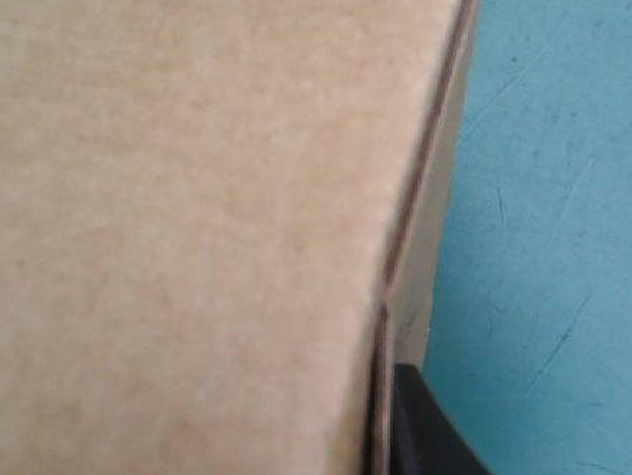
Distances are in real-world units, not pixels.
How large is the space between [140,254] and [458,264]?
0.193 meters

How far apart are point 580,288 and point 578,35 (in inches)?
3.72

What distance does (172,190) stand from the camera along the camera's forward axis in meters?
0.087

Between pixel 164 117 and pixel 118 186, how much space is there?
0.011 metres

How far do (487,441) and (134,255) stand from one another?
0.666 ft

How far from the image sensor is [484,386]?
0.256 metres

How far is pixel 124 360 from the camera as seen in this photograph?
78 millimetres

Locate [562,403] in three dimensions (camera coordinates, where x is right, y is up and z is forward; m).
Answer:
(0.088, -0.059, 0.251)

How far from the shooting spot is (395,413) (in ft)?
0.326

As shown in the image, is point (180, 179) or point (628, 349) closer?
point (180, 179)

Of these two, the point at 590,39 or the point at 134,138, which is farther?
the point at 590,39

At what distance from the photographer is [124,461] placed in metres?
0.073

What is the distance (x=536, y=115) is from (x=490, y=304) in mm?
72

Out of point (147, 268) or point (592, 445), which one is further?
point (592, 445)

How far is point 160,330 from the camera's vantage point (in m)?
0.079

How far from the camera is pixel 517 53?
10.42 inches

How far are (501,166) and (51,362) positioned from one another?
212 mm

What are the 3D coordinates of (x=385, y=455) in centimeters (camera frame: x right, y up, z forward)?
(0.9, -2.8, 9.1)

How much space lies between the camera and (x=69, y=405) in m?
0.076

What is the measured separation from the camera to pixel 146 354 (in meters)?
0.078

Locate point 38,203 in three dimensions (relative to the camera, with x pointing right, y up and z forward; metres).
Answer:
(-0.033, 0.004, 0.087)
